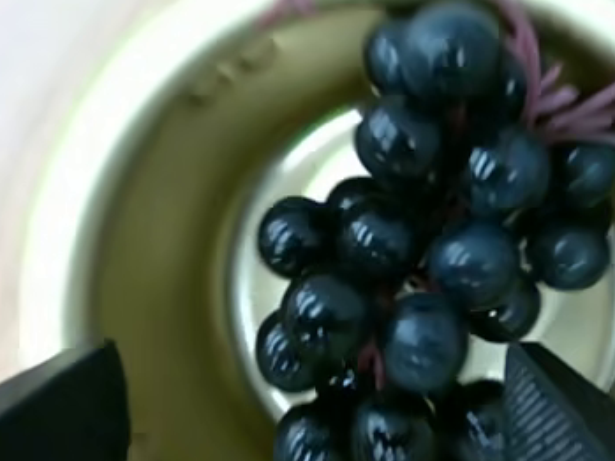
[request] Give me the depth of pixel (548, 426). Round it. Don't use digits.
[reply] Nine centimetres
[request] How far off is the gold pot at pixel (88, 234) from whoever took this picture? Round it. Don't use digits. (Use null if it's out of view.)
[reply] Sixteen centimetres
